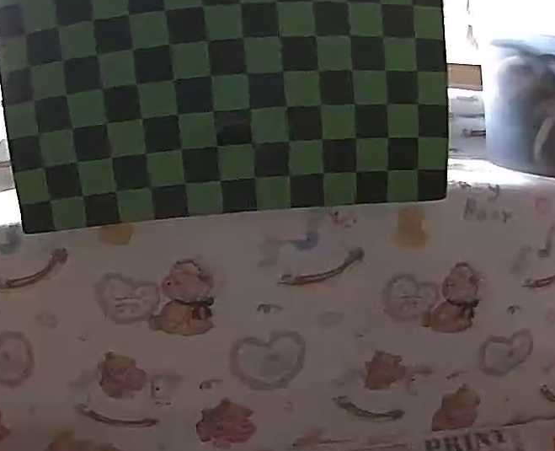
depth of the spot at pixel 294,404 roughly 252 mm
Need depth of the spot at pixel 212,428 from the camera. roughly 249 mm
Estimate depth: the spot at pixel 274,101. roughly 189 mm
